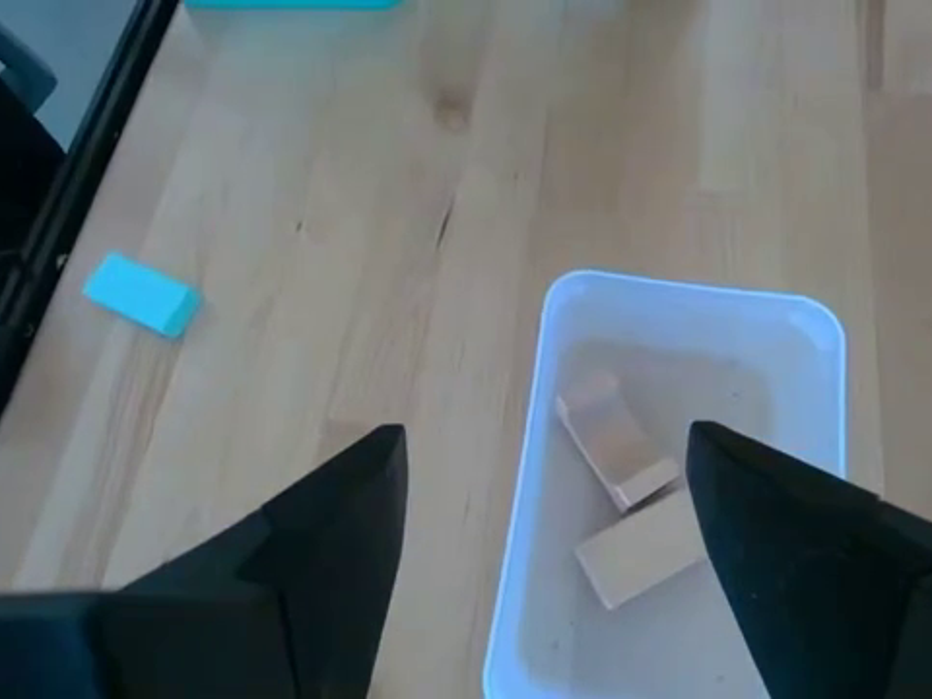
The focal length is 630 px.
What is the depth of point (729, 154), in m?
0.377
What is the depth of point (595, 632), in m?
0.289
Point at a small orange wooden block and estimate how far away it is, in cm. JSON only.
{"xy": [635, 468], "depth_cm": 29.9}
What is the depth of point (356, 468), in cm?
8.3
